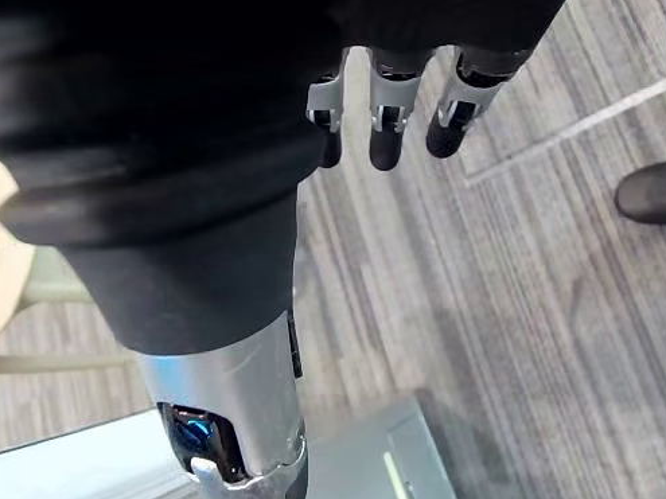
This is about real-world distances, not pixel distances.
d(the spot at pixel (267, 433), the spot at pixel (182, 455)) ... 0.6 in
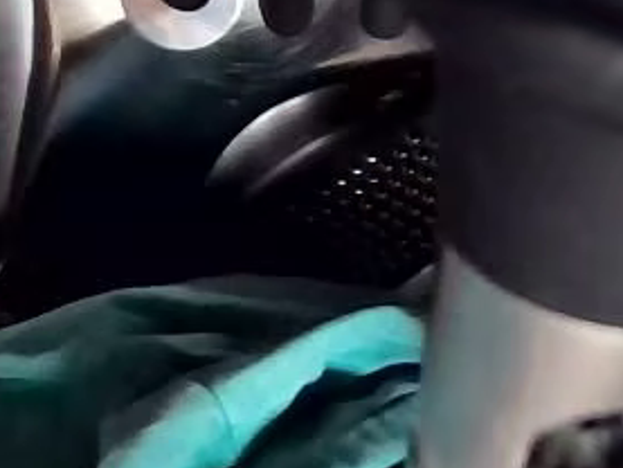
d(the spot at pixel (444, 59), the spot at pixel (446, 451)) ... 2.3 in
